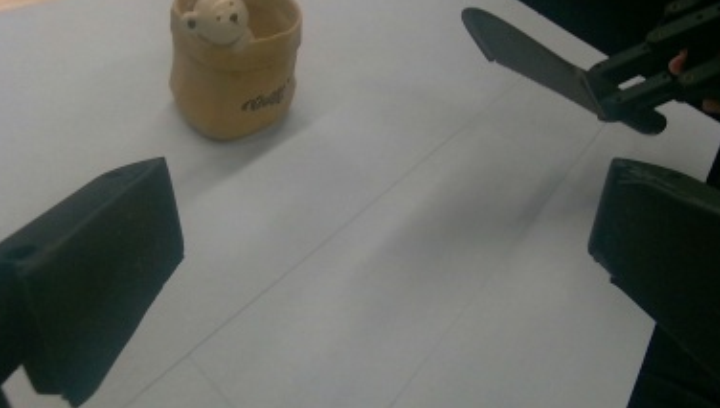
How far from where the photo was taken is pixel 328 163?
0.303m

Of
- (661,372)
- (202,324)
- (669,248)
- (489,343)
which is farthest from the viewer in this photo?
(661,372)

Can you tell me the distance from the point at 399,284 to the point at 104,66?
265 mm

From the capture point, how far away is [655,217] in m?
0.074

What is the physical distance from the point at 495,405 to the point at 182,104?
0.266 meters

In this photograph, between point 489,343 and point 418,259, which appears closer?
point 489,343

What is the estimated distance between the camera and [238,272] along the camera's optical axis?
239mm

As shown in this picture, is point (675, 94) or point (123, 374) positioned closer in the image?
point (123, 374)

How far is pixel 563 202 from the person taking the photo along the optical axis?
341mm

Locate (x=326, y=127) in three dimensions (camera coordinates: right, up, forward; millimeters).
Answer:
(-26, 59, 323)

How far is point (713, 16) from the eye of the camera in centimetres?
25.3

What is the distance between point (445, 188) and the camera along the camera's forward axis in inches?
12.46

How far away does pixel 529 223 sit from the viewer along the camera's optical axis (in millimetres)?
317

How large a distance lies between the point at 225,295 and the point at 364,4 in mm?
345

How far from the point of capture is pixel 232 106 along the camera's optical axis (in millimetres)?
263

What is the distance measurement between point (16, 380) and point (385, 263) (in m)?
0.195

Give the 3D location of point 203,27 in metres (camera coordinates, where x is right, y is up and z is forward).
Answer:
(-0.080, 0.091, 0.214)
